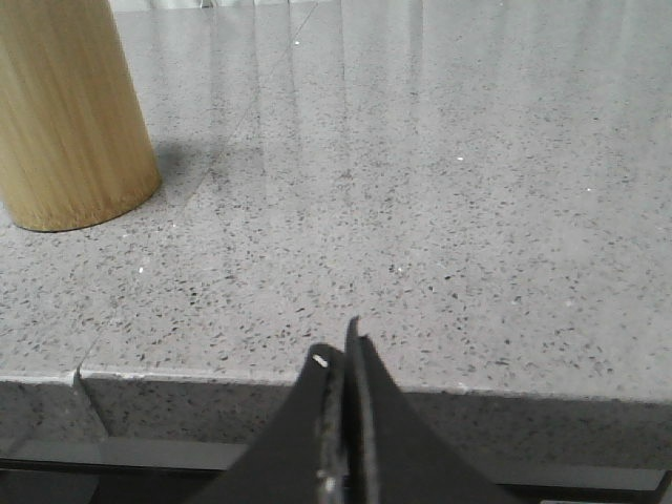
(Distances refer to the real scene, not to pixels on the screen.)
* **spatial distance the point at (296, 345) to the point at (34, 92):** 6.2 inches
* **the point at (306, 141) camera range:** 13.3 inches
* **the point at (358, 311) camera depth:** 8.0 inches
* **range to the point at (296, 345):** 7.5 inches
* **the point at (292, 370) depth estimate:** 7.1 inches
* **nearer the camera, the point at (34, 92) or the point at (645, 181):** the point at (34, 92)
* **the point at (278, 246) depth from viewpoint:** 9.5 inches
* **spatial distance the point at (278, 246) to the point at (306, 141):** 4.6 inches
